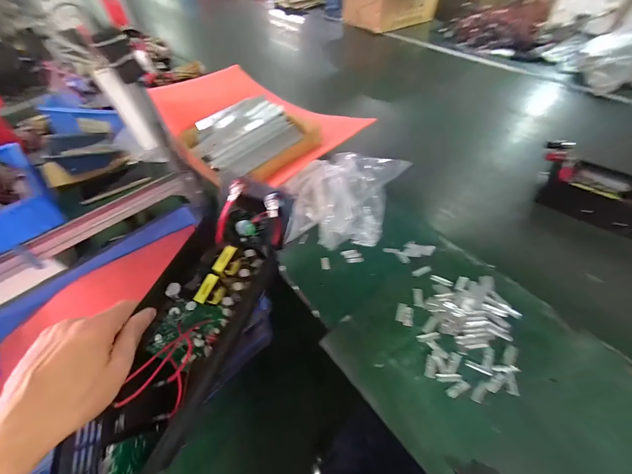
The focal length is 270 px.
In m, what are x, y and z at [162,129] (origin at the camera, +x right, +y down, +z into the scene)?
(-0.342, -0.240, 0.594)

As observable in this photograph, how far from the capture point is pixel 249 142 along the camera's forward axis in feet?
1.983

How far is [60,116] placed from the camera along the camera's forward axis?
65.9cm

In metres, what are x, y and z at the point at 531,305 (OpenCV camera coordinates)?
(0.330, 0.104, 0.410)

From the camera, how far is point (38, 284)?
2.261ft

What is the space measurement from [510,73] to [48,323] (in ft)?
4.958

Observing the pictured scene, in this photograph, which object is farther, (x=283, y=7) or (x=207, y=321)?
(x=283, y=7)

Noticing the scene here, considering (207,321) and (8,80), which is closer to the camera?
(207,321)

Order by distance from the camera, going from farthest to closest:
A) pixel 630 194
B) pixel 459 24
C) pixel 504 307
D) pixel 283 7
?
pixel 283 7 → pixel 459 24 → pixel 630 194 → pixel 504 307

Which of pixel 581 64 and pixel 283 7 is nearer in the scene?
pixel 581 64

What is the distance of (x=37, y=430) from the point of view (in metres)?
0.187

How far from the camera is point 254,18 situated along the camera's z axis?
2.033m

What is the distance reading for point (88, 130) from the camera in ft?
2.297

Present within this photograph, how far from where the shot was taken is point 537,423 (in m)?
0.333

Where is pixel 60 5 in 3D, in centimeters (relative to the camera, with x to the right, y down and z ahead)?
(-40.7, -36.9, 42.6)

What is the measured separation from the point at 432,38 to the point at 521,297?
3.801ft

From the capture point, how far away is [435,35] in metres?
1.091

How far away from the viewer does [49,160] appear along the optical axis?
64.2cm

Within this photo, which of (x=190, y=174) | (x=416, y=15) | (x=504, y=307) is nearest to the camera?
(x=504, y=307)

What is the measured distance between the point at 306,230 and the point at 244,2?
2266 mm

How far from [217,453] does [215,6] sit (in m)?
2.753

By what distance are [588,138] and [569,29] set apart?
423 millimetres

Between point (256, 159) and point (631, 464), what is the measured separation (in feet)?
2.349
